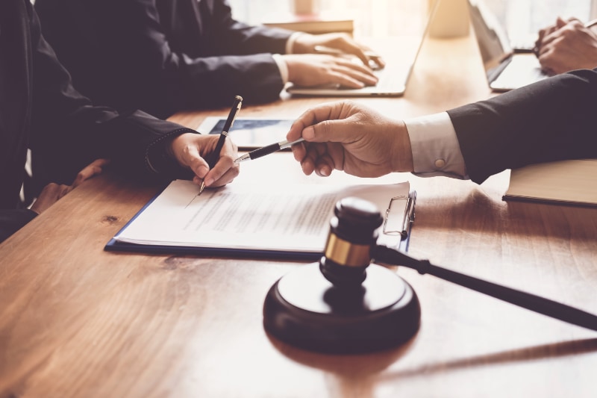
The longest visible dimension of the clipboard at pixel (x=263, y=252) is 308 mm.
